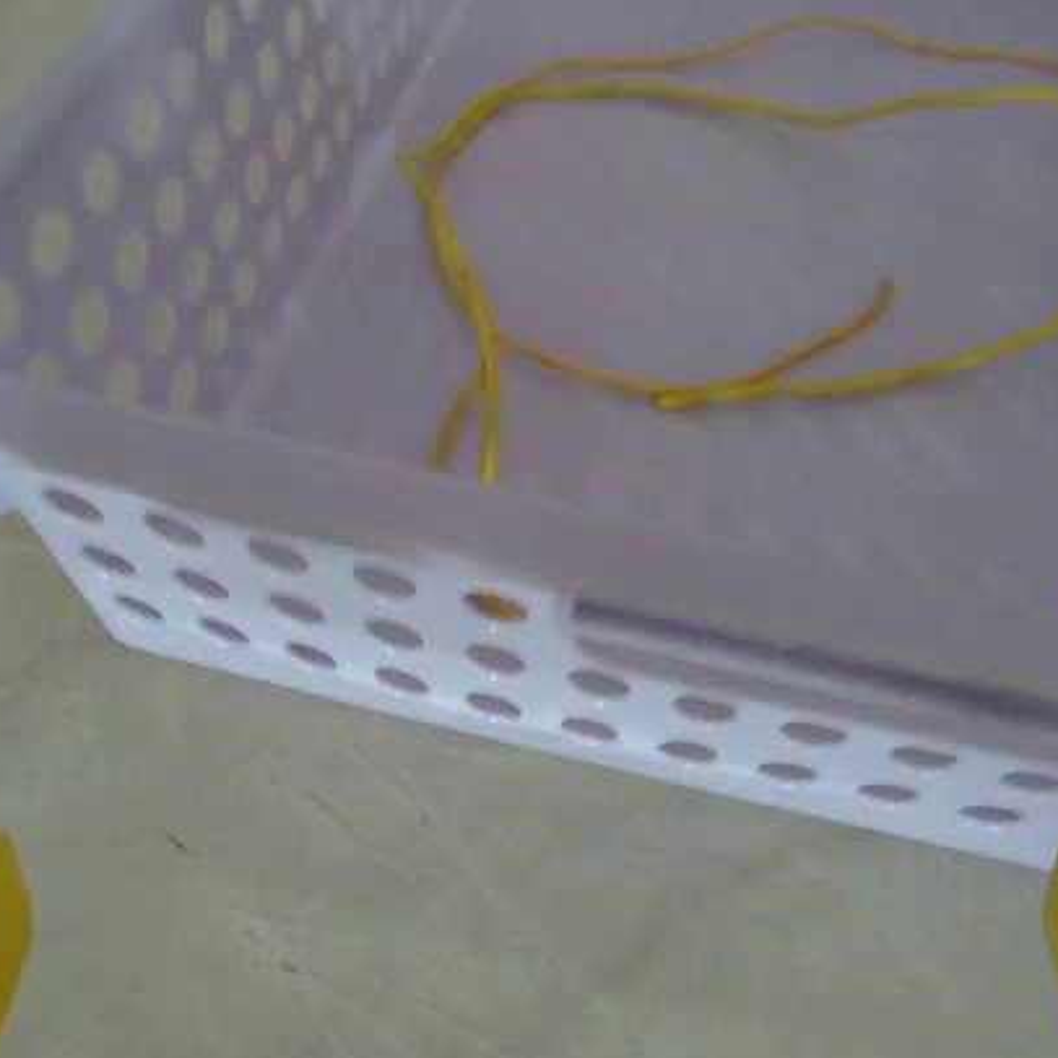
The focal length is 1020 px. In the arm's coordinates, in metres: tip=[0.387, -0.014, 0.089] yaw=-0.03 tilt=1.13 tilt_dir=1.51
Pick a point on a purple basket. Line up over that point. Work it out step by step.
Purple basket: pixel (490, 549)
Spot straight below the gripper: (506, 1044)
Gap right in the image ≈ -0.005 m
Gap up in the image ≈ 0.029 m
Image right, in the arm's axes = (cos(yaw), sin(yaw)) = (cos(-0.03), sin(-0.03)) = (1.000, -0.030)
Image up, in the arm's axes = (-sin(yaw), cos(yaw)) = (0.030, 1.000)
Move = gap right * image right + gap up * image up = -0.005 * (1.000, -0.030) + 0.029 * (0.030, 1.000) = (-0.004, 0.029) m
Goal = tip + move = (0.387, -0.014) + (-0.004, 0.029) = (0.383, 0.015) m
Length of the move = sqrt((-0.004)^2 + 0.029^2) = 0.029 m
Lined up before moving (within 0.02 m)? 0.029 >= 0.02, so no
